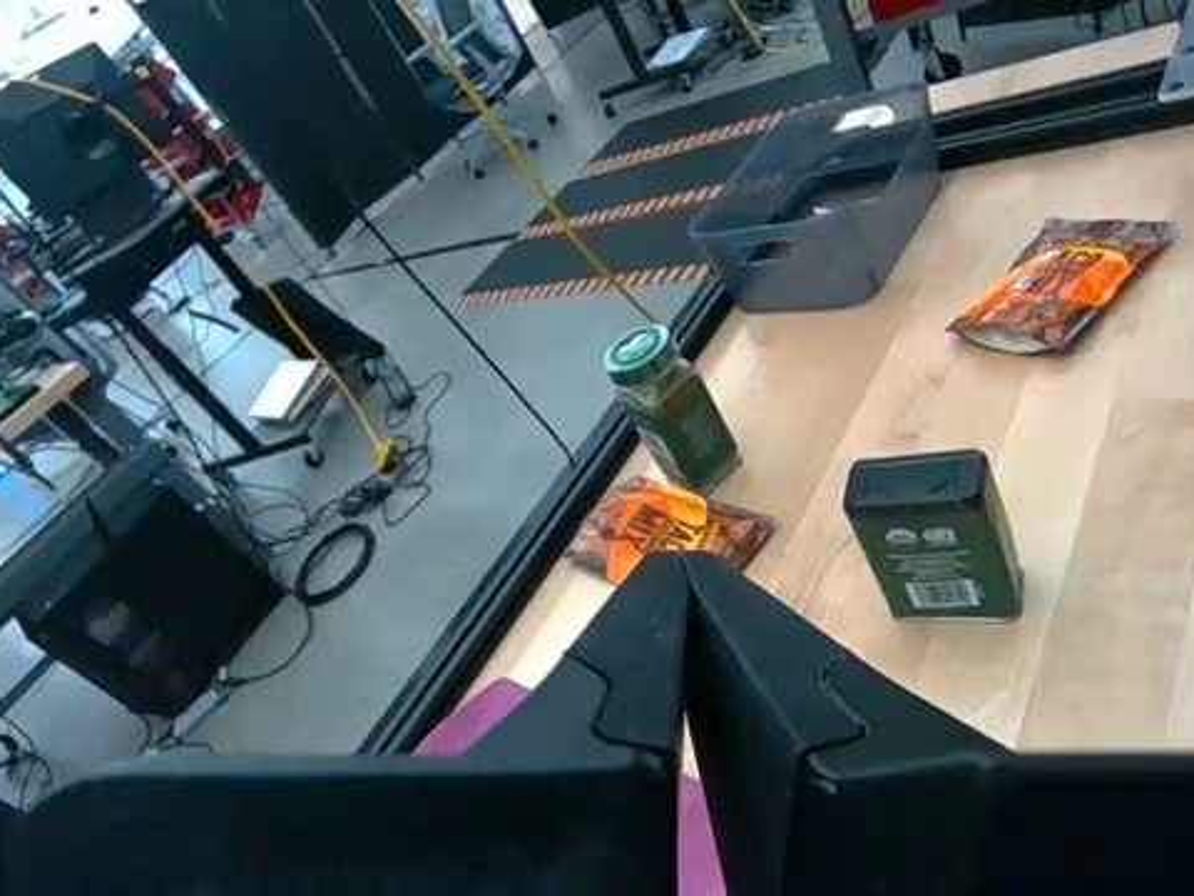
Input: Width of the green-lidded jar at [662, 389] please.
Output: around 4.9 centimeters
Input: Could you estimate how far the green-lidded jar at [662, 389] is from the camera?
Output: around 48.6 centimeters
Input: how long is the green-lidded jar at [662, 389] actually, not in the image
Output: around 11.4 centimeters
